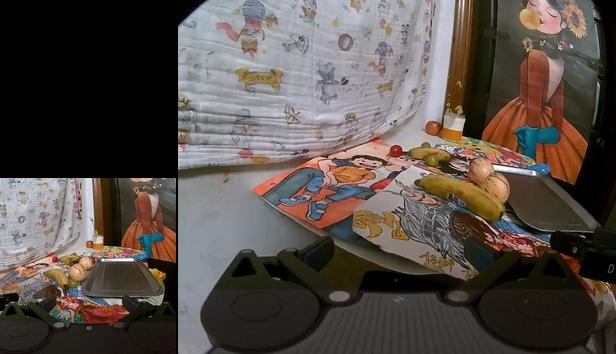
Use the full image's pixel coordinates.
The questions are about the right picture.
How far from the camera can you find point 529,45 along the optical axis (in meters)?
0.670

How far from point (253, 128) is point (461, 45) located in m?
0.832

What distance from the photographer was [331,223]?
0.688 ft

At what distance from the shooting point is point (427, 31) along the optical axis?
1.789ft

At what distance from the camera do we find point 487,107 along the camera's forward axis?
2.992 feet

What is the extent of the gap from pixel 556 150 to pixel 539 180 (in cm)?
59.4

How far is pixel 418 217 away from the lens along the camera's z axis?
0.767ft

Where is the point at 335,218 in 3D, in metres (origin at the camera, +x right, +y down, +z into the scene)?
(-0.071, 0.033, 0.219)

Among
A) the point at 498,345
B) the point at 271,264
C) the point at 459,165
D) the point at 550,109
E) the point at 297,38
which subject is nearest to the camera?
the point at 498,345

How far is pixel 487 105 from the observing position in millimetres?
906

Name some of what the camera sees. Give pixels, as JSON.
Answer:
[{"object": "white tabletop", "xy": [219, 218]}]

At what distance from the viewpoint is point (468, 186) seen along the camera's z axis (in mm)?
273

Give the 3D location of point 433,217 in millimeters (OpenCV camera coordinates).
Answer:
(43, 35, 243)

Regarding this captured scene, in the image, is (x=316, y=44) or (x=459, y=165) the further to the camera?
(x=459, y=165)

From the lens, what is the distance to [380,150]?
1.626ft

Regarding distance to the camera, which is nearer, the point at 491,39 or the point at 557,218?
the point at 557,218

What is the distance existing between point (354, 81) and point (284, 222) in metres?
0.286

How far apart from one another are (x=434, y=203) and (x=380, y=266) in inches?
5.45
